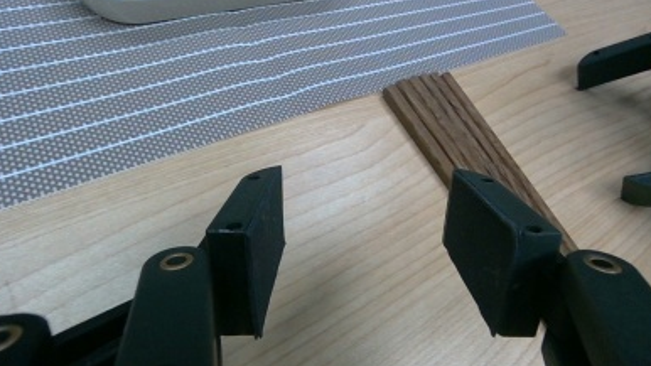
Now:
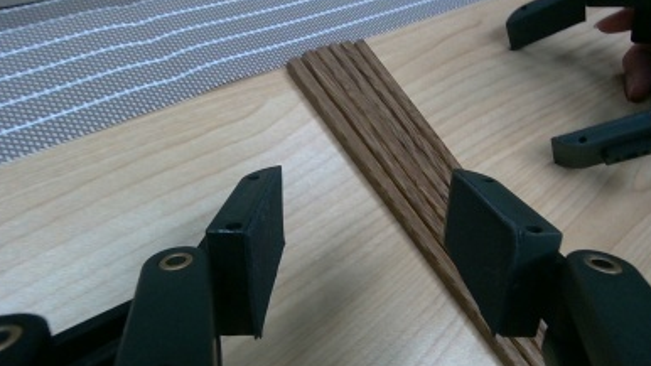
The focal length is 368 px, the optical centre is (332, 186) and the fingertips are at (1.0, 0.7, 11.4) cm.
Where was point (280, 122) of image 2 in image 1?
[380, 142]
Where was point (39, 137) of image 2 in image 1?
[147, 151]
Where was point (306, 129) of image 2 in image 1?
[401, 150]
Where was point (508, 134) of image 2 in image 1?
[578, 168]
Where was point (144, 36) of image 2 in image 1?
[259, 55]
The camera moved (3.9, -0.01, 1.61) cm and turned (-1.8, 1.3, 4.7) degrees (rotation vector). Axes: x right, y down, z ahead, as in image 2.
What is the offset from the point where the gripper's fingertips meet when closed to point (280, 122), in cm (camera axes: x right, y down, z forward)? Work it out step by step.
Match in image 1: (380, 142)
Lens distortion: small
Without the rotation = (380, 142) rotated by (1.8, -1.3, -4.7) degrees = (367, 127)
Parallax in x = 367 - 280 = 87 px
Pixels from centre = 367 - 332 = 35 px
Depth = (focal length × move right - pixels from centre × move ahead) / parallax = (368 × 3.9 - 35 × 1.61) / 87 = (1435.2 - 56.35) / 87 = 1378.85 / 87 = 15.8 cm
Right of the camera = (x - centre x) × depth / focal length = (280 - 332) × 15.8 / 368 = -2.2 cm
Down from the camera = (y - centre y) × depth / focal length = (122 - 186) × 15.8 / 368 = -2.7 cm
Offset = (right, down, depth) - fingertips = (-2.2, -2.7, 15.8) - (1.0, 0.7, 11.4) = (-3.2, -3.4, 4.4) cm
Would closing now pinch that exact spot? no
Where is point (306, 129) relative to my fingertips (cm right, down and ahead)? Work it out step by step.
Match in image 1: (401, 150)
Lens distortion: small
Without the rotation = (401, 150) rotated by (1.8, -1.3, -4.7) degrees = (389, 133)
Parallax in x = 389 - 306 = 83 px
Pixels from centre = 389 - 332 = 57 px
Depth = (focal length × move right - pixels from centre × move ahead) / parallax = (368 × 3.9 - 57 × 1.61) / 83 = (1435.2 - 91.77) / 83 = 1343.43 / 83 = 16.2 cm
Right of the camera = (x - centre x) × depth / focal length = (306 - 332) × 16.2 / 368 = -1.1 cm
Down from the camera = (y - centre y) × depth / focal length = (129 - 186) × 16.2 / 368 = -2.5 cm
Offset = (right, down, depth) - fingertips = (-1.1, -2.5, 16.2) - (1.0, 0.7, 11.4) = (-2.1, -3.2, 4.8) cm
Would closing now pinch that exact spot? no
